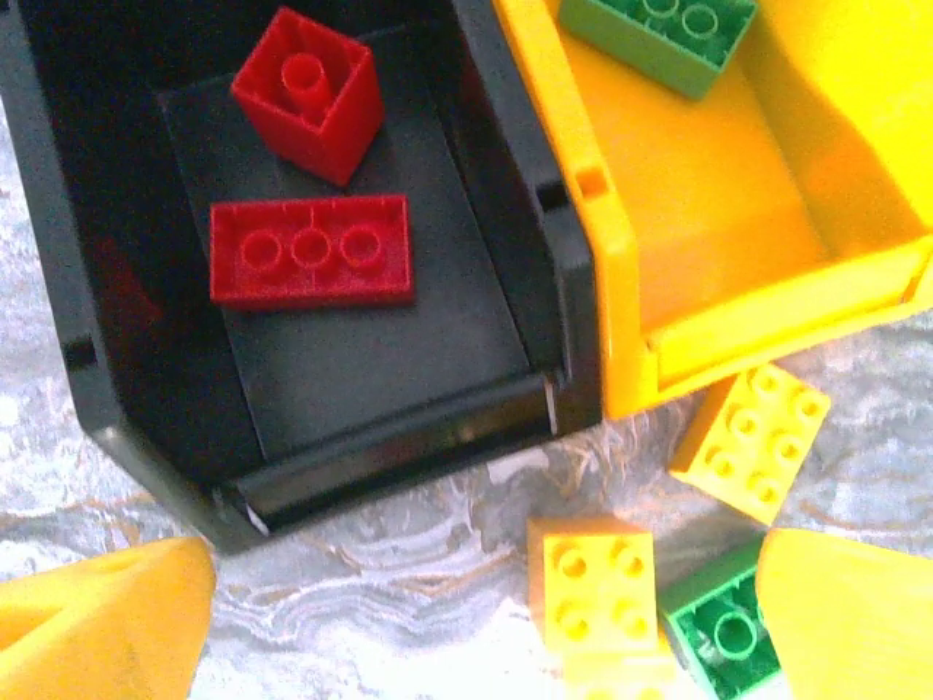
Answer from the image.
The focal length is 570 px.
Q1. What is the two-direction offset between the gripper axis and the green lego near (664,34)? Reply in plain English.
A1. Aligning the claw with the green lego near (664,34) in the tool frame takes 67 mm right and 87 mm up.

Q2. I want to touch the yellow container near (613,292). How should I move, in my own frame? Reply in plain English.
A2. 32 mm right, 24 mm up and 64 mm forward to reach the yellow container near (613,292).

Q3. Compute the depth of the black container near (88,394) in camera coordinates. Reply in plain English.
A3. Approximately 124 mm.

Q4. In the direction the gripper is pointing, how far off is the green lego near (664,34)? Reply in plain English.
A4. The green lego near (664,34) is 171 mm ahead.

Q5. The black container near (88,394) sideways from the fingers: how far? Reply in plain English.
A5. About 86 mm left, I think.

